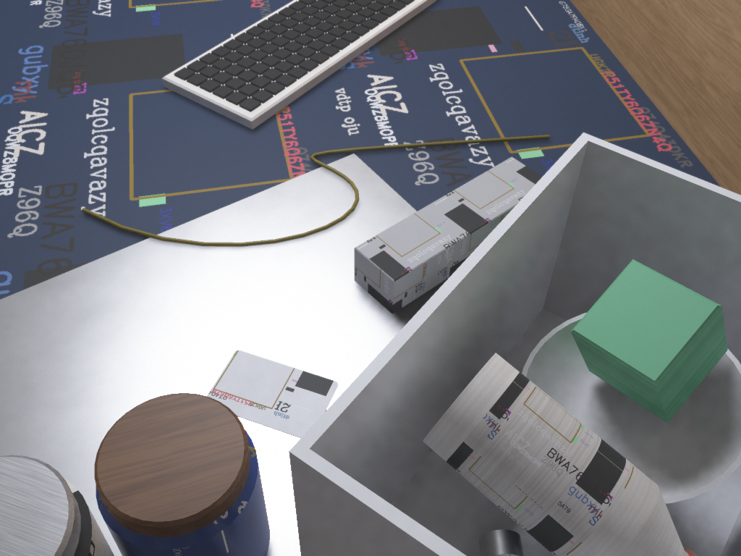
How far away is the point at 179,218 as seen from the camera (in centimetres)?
70.3

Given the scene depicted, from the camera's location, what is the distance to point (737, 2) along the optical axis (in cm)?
87.1

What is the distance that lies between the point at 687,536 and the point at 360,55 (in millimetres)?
623

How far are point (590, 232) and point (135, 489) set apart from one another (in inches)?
13.67

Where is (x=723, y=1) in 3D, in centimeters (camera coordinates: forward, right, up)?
(89.3, 40.7, 31.9)

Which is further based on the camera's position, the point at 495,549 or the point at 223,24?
the point at 223,24

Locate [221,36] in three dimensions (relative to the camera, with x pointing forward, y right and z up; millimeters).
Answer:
(923, -178, 288)

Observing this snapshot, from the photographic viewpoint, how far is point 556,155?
77.6 cm

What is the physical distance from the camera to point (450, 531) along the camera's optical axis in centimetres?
49.7

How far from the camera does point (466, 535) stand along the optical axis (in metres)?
0.50

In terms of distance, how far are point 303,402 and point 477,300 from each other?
6.76 inches

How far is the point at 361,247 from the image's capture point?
2.039ft

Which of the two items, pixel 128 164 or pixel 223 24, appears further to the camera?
pixel 223 24

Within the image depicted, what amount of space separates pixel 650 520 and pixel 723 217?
0.22 meters

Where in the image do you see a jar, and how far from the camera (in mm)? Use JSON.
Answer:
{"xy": [181, 481], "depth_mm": 401}

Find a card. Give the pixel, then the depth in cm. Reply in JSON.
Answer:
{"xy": [273, 393], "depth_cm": 57.1}

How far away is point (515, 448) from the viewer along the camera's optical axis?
35.8cm

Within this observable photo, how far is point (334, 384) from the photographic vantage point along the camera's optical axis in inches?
22.71

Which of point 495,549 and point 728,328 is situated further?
point 728,328
